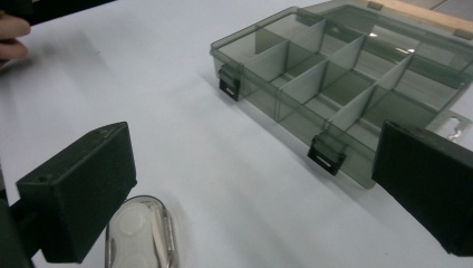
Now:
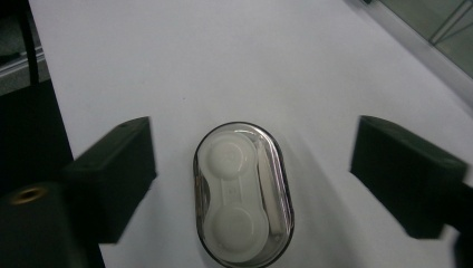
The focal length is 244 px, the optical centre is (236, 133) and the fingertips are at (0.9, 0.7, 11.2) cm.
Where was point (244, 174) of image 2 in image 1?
[142, 231]
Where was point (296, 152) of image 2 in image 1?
[178, 210]
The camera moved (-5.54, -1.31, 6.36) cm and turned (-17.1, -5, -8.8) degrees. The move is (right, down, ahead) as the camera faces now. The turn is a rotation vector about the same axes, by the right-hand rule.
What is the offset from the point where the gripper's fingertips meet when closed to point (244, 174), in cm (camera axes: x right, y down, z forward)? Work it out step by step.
Same point in image 1: (142, 231)
Lens distortion: small
Without the rotation = (142, 231) rotated by (17.1, 5, 8.8) degrees = (163, 140)
Shift in x = 163 - 244 = -81 px
Pixels from centre = 163 - 236 = -73 px
Depth = (focal length * move right - pixels from centre * move ahead) / shift = (244 * (-5.54) - (-73) * 6.36) / (-81) = (-1351.76 - (-464.28)) / (-81) = -887.48 / (-81) = 11.0 cm
Right of the camera = (x - centre x) * depth / focal length = (244 - 236) * 11.0 / 244 = 0.4 cm
Down from the camera = (y - centre y) * depth / focal length = (174 - 133) * 11.0 / 244 = 1.8 cm
Offset = (right, down, depth) - fingertips = (0.4, 1.8, 11.0) - (0.9, 0.7, 11.2) = (-0.5, 1.1, -0.2) cm
If I closed now, would that point be between the fingertips? maybe
